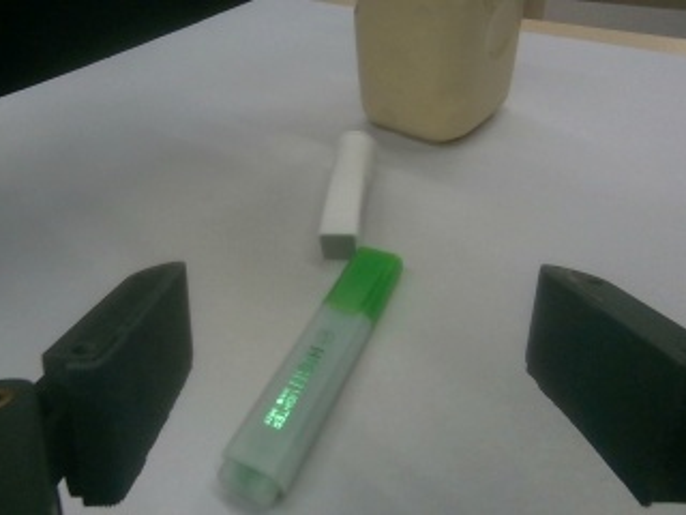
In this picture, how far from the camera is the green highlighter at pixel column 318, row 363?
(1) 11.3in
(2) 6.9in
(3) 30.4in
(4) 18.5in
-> 2
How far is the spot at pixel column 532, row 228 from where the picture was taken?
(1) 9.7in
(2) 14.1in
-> 1
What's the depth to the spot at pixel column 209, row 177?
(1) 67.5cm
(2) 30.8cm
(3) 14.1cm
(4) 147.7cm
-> 2
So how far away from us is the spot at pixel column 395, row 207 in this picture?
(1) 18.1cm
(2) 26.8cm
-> 2
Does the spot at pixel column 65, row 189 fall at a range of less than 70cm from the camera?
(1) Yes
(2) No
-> 1
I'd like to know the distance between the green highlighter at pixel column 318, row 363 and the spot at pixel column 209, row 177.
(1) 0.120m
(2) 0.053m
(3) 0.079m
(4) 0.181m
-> 4
